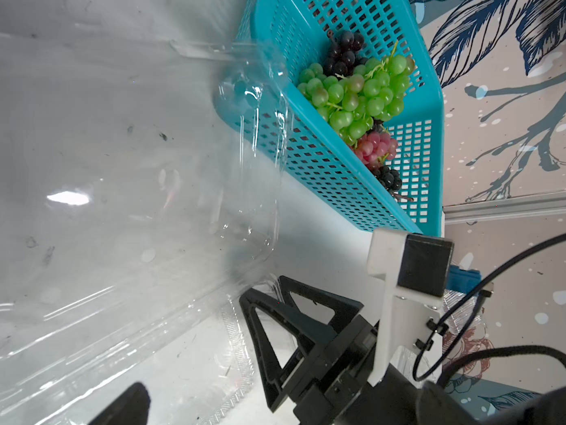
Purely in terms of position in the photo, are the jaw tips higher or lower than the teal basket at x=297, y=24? Lower.
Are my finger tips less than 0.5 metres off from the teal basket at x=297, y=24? Yes.
